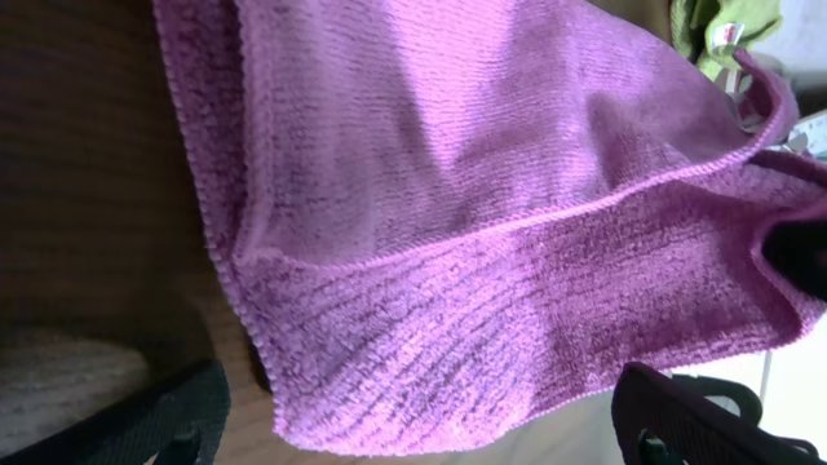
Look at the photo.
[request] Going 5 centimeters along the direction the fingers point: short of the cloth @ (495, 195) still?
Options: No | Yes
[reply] Yes
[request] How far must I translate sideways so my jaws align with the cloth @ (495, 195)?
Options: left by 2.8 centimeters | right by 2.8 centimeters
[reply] right by 2.8 centimeters
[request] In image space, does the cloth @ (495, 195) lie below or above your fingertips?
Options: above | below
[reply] above
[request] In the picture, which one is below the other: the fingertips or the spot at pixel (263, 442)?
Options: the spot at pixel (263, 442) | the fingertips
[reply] the spot at pixel (263, 442)
